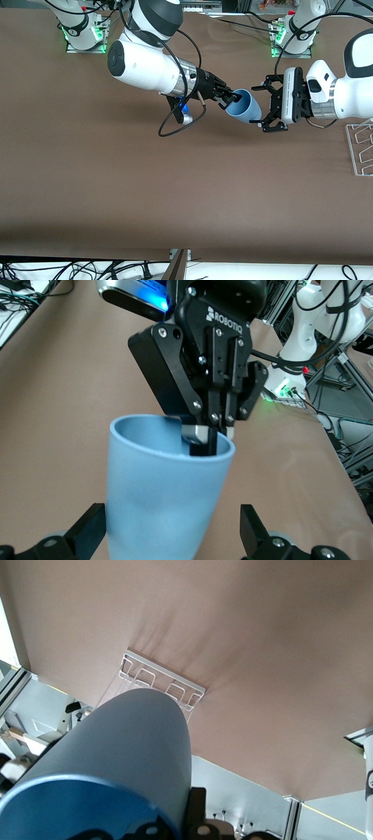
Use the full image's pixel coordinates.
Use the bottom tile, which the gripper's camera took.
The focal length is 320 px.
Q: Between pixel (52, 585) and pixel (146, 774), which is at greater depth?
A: pixel (52, 585)
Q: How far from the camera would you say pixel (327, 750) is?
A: about 875 mm
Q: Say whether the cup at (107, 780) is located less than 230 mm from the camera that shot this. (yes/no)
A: yes
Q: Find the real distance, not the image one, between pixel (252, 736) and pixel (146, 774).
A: about 872 mm
